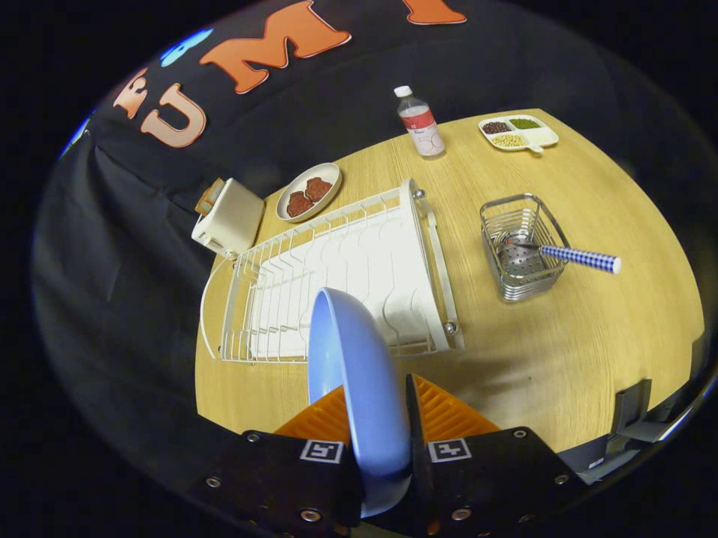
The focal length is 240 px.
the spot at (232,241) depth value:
22.7 inches.
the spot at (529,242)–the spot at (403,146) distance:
15.8 inches.
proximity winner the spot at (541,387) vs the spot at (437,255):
The spot at (541,387).
